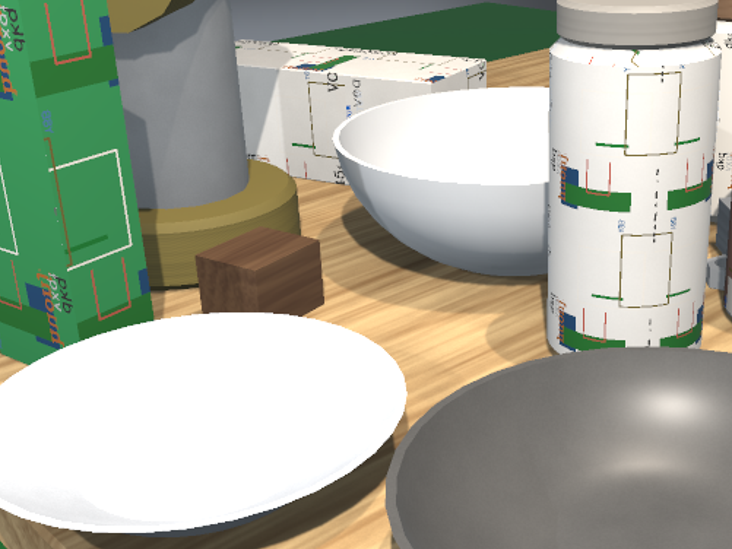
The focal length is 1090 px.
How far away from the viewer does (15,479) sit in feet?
1.19

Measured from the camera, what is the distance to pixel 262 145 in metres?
0.71

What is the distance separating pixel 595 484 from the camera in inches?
13.84

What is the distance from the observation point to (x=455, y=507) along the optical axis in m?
0.33

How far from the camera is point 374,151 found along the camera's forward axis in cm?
59.1

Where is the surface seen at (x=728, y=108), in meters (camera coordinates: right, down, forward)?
(0.188, -0.086, 0.554)

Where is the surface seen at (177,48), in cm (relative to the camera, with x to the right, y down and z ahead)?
(-8.8, -10.6, 51.9)

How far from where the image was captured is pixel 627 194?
39.4 centimetres

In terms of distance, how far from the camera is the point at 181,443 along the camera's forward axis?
398mm

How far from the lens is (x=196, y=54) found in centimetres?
52.5
